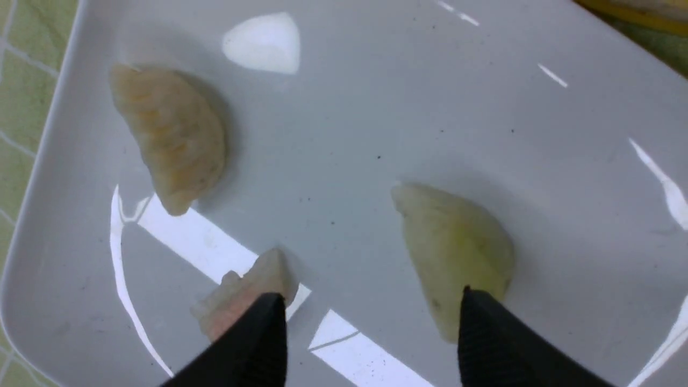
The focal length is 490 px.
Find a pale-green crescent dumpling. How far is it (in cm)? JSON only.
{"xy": [170, 117], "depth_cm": 17.4}
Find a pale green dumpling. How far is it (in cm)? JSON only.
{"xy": [459, 245], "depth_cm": 16.0}
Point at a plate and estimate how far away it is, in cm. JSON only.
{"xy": [488, 98], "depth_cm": 15.1}
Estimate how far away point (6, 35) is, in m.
0.20
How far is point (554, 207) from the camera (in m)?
0.16
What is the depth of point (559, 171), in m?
0.15
